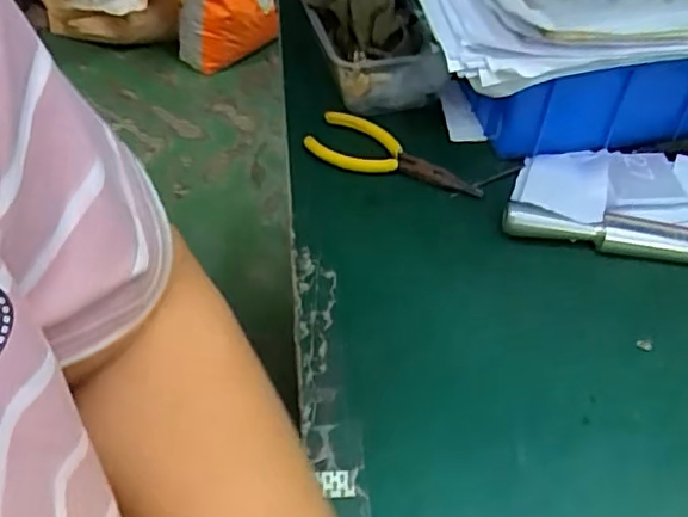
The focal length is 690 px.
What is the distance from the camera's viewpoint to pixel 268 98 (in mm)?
1789

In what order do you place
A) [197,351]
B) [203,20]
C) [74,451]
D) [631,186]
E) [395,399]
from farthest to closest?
[203,20] > [631,186] > [395,399] > [197,351] > [74,451]

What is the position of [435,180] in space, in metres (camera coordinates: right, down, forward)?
(0.064, -0.054, 0.469)

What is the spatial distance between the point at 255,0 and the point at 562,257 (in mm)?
1692

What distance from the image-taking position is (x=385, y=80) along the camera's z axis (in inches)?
19.48

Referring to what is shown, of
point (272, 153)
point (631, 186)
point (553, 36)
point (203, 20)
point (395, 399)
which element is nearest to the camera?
point (395, 399)

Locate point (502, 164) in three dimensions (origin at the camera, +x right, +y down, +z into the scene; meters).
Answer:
(0.113, -0.067, 0.482)

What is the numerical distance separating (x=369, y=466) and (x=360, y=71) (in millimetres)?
286

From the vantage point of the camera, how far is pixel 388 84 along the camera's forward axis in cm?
49.7

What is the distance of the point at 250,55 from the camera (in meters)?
1.908

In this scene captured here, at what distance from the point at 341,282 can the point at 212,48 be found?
1.726 meters

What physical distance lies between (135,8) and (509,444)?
192.3cm

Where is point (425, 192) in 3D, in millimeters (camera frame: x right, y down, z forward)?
(56, -45, 465)

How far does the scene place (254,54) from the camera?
1908 mm

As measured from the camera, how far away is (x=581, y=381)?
0.369m

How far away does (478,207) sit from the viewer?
0.454 m

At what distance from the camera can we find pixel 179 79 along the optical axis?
2039mm

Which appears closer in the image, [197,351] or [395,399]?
[197,351]

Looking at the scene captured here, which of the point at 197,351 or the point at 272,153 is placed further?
the point at 272,153

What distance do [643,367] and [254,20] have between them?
1.715 m

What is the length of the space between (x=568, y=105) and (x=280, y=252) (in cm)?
111.4

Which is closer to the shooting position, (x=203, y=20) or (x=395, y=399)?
(x=395, y=399)

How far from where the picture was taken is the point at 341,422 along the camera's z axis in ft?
1.167
